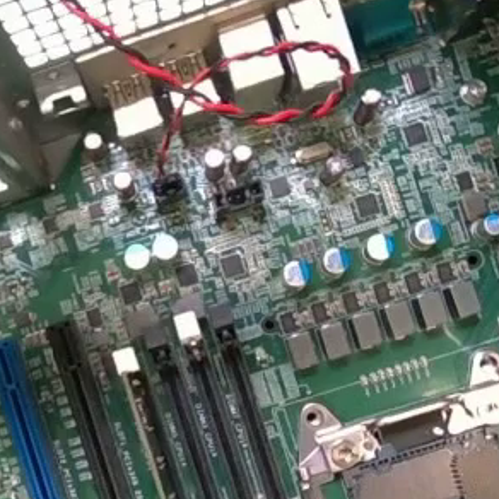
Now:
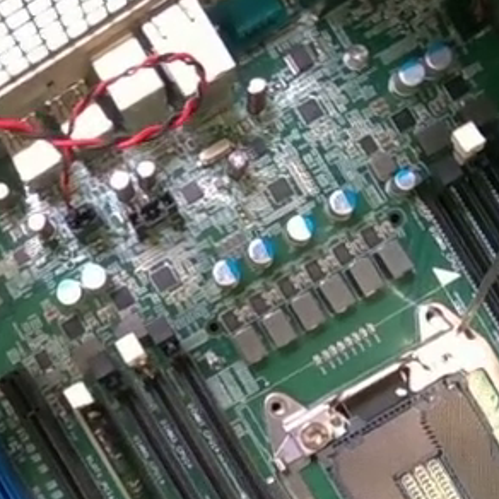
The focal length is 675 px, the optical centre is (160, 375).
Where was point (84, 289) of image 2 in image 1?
[153, 257]
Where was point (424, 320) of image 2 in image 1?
[478, 366]
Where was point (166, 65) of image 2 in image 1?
[295, 54]
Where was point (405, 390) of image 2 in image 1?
[443, 430]
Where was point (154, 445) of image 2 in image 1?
[185, 426]
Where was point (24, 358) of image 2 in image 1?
[76, 311]
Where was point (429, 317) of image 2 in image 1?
[483, 364]
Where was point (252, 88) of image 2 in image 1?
[366, 97]
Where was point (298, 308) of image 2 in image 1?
[358, 325]
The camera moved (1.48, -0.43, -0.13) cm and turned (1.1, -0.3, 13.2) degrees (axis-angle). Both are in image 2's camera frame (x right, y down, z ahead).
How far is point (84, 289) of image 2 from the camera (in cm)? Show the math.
In image 1: (153, 257)
Lens distortion: small
Corrected for the turn = (153, 257) rotated by (-1.1, 0.3, -13.2) degrees = (131, 275)
Shift in x = 131 − 84 = 47 px
Pixels from centre = 131 − 160 = -29 px
Depth = (focal length × move right − pixels from centre × move ahead) ÷ shift = (675 × 1.48 − (-29) × (-0.13)) ÷ 47 = (999 − 3.77) ÷ 47 = 995.23 ÷ 47 = 21.2 cm
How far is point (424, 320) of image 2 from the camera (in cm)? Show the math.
In image 1: (478, 366)
Lens distortion: small
Corrected for the turn = (478, 366) rotated by (-1.1, 0.3, -13.2) degrees = (473, 306)
Shift in x = 473 − 424 = 49 px
Pixels from centre = 473 − 160 = 313 px
Depth = (focal length × move right − pixels from centre × move ahead) ÷ shift = (675 × 1.48 − 313 × (-0.13)) ÷ 49 = (999 − (-40.69)) ÷ 49 = 1039.69 ÷ 49 = 21.2 cm
